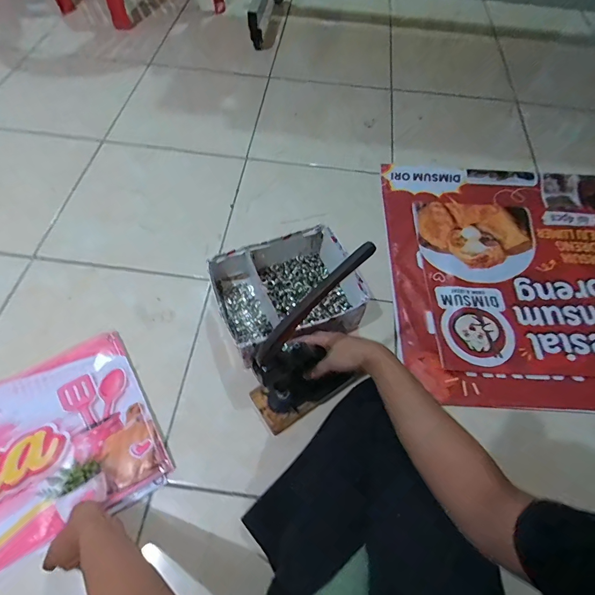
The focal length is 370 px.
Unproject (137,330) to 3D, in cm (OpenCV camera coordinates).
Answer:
(-32.0, 6.6, 74.1)

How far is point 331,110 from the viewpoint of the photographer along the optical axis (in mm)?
1081

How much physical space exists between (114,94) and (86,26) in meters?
0.32

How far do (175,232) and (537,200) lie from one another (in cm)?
91.6

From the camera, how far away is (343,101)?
3.606 feet

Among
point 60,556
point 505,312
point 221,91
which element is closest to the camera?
point 60,556

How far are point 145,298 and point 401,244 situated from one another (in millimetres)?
590

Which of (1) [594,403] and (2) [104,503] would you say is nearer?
(2) [104,503]

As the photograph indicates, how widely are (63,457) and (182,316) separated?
311 millimetres

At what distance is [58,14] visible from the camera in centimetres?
143.0

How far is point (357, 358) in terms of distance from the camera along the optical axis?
54.2cm

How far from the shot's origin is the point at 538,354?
75.2 centimetres

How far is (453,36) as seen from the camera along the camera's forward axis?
140.1 cm

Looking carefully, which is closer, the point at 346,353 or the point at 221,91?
the point at 346,353

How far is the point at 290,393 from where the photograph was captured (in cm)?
63.4

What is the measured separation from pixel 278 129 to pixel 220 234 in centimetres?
43.0

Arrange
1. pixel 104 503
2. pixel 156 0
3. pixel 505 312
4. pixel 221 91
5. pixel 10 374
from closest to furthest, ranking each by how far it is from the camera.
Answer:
pixel 104 503 → pixel 10 374 → pixel 505 312 → pixel 221 91 → pixel 156 0

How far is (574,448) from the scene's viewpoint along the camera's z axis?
66.8cm

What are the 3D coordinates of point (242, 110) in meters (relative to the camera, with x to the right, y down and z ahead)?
(-0.177, -0.601, 1.193)

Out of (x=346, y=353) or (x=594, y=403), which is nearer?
(x=346, y=353)

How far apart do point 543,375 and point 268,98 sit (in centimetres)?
107.7

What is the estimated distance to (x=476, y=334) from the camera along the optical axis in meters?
0.76

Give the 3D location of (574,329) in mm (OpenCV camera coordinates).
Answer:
(584, 69, 782)
